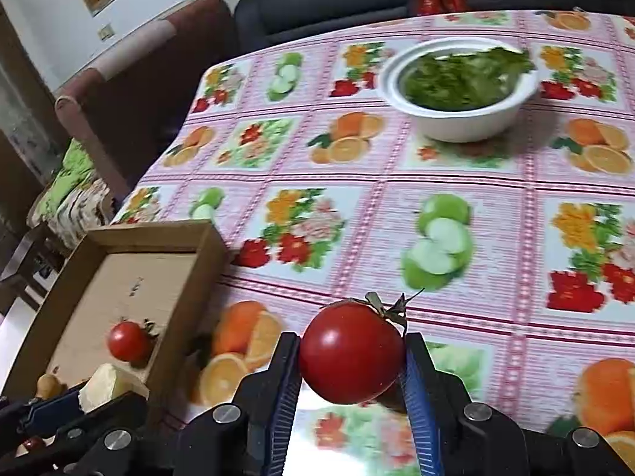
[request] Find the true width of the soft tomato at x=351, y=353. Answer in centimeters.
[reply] 3.2 cm.
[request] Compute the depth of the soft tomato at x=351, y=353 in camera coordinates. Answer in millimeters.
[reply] 105 mm.
